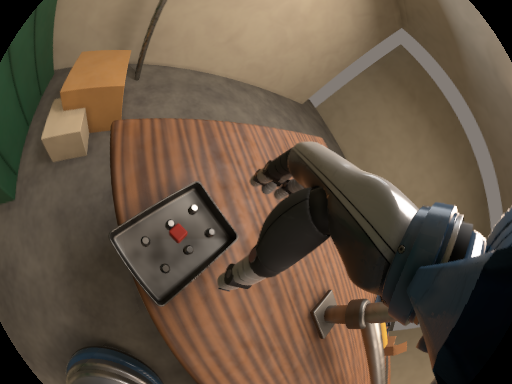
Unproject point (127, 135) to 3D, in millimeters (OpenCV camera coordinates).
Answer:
(-281, -123, 291)

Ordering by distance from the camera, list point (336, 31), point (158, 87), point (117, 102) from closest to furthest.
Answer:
point (117, 102) < point (158, 87) < point (336, 31)

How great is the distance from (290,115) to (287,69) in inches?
32.74

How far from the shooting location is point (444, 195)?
2.107m

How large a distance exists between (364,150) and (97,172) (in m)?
4.547

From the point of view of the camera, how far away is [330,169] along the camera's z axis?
0.102 metres

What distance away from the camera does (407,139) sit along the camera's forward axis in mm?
2615

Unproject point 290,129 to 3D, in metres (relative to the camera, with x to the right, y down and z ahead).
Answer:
(0.538, -0.974, 2.539)

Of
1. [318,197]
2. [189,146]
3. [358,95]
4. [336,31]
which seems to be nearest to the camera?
[318,197]

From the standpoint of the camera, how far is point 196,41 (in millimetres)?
1371

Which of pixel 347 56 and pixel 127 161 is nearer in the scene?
pixel 127 161

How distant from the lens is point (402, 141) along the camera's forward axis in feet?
8.905

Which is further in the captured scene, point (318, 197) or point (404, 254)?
point (318, 197)

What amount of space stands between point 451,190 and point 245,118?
14.333 feet

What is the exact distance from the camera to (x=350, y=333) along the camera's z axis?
0.454 metres

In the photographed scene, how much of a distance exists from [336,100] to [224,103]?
3293mm

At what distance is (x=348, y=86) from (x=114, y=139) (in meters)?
4.732

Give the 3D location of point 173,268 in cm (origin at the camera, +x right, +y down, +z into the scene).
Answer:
(-14.3, 13.3, 25.6)

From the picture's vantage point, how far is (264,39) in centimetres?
164.9

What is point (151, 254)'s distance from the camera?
0.797 ft

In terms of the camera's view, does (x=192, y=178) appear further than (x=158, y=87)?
No

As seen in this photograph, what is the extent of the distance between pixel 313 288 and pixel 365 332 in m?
0.214

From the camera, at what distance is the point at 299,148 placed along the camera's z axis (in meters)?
0.150
